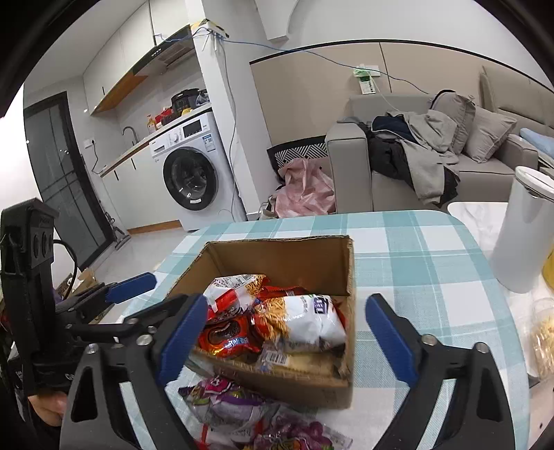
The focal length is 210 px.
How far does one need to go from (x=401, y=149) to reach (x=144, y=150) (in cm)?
199.3

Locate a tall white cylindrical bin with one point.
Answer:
(519, 235)

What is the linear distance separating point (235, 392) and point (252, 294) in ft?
0.393

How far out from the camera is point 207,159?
1292 mm

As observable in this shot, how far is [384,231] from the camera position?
37.0 centimetres

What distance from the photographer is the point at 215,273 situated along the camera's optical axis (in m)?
0.296

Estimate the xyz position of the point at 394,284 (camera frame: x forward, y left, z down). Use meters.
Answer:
(0.268, -0.153, 0.064)

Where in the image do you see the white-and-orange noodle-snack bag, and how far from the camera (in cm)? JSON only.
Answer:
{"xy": [305, 318], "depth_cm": 17.1}

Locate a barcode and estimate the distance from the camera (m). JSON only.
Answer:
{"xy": [277, 357], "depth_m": 0.170}

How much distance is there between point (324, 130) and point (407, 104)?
71.4cm

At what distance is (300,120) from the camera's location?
1.552 metres

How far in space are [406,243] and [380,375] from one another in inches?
9.21

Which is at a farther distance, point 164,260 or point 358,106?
point 358,106

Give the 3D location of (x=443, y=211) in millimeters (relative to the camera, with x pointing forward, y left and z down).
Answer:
(807, -756, -134)

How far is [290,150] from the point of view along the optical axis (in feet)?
5.430

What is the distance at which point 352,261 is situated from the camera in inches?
7.42

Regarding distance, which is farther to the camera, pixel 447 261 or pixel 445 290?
pixel 447 261

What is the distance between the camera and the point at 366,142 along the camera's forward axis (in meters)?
0.840

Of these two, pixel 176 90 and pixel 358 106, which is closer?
pixel 358 106

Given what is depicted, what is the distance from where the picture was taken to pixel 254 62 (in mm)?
1305
